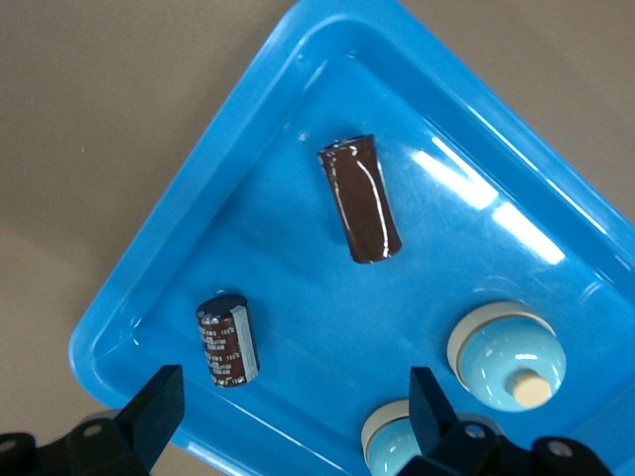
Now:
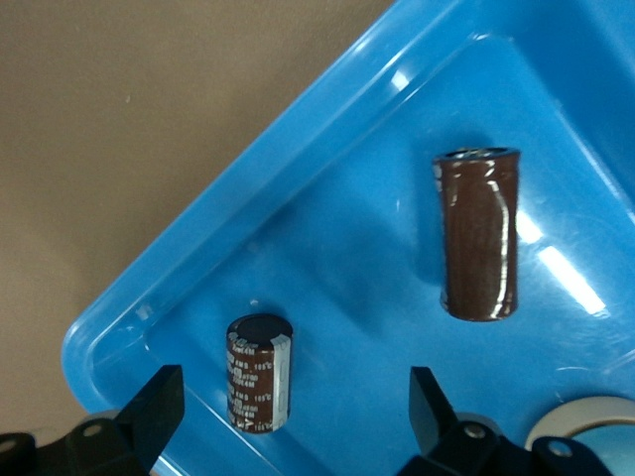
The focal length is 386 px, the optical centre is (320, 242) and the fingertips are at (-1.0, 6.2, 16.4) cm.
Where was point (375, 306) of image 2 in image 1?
[307, 270]
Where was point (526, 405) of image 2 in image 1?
[438, 323]
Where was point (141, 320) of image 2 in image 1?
[127, 320]
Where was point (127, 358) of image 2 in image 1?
[122, 352]
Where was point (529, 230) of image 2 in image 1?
[404, 189]
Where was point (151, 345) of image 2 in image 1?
[140, 340]
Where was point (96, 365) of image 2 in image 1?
[98, 360]
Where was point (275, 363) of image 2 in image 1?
[237, 327]
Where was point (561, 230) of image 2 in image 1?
[426, 185]
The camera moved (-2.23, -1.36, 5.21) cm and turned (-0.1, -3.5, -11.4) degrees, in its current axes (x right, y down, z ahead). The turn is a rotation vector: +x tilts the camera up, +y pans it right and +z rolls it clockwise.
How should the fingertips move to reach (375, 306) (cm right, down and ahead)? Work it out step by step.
Same point in image 1: (307, 270)
Lens distortion: small
With the camera's turn undone = (307, 270) rotated by (0.1, 3.5, 11.4) degrees = (325, 269)
Shift in x = 325 - 375 = -50 px
Pixels from centre = 325 - 320 = 5 px
Depth = (focal length · move right - pixels from centre · move ahead) / shift = (386 · (-2.23) - 5 · 5.21) / (-50) = (-860.78 - 26.05) / (-50) = -886.83 / (-50) = 17.7 cm
Right of the camera = (x - centre x) · depth / focal length = (375 - 320) · 17.7 / 386 = 2.5 cm
Down from the camera = (y - centre y) · depth / focal length = (306 - 242) · 17.7 / 386 = 2.9 cm
Offset = (right, down, depth) - fingertips = (2.5, 2.9, 17.7) - (-1.0, 6.2, 16.4) = (3.5, -3.3, 1.3) cm
Between the fingers? no
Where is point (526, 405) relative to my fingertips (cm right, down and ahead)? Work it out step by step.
Same point in image 1: (438, 323)
Lens distortion: small
With the camera's turn undone = (438, 323) rotated by (0.1, 3.5, 11.4) degrees = (445, 348)
Shift in x = 445 - 526 = -81 px
Pixels from centre = 445 - 320 = 125 px
Depth = (focal length · move right - pixels from centre · move ahead) / shift = (386 · (-2.23) - 125 · 5.21) / (-81) = (-860.78 - 651.25) / (-81) = -1512.03 / (-81) = 18.7 cm
Right of the camera = (x - centre x) · depth / focal length = (526 - 320) · 18.7 / 386 = 10.0 cm
Down from the camera = (y - centre y) · depth / focal length = (405 - 242) · 18.7 / 386 = 7.9 cm
Offset = (right, down, depth) - fingertips = (10.0, 7.9, 18.7) - (-1.0, 6.2, 16.4) = (11.0, 1.7, 2.3) cm
Between the fingers? no
